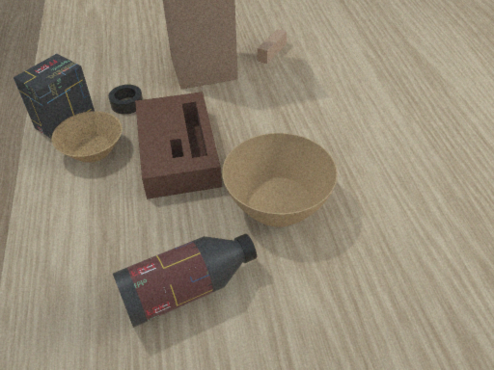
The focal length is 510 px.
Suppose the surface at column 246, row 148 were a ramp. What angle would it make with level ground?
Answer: 72°
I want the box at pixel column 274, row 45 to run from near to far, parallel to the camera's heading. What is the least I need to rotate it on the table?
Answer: 31°
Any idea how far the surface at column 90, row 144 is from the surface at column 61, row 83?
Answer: 9.1cm
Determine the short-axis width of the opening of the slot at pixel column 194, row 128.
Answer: 2.0cm
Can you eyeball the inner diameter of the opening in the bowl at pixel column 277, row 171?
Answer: 13.2cm
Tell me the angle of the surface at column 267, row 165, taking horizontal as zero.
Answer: 59°
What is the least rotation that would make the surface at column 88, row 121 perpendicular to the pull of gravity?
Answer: 56°
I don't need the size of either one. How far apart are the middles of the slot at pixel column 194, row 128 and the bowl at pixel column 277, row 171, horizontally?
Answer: 15.0cm
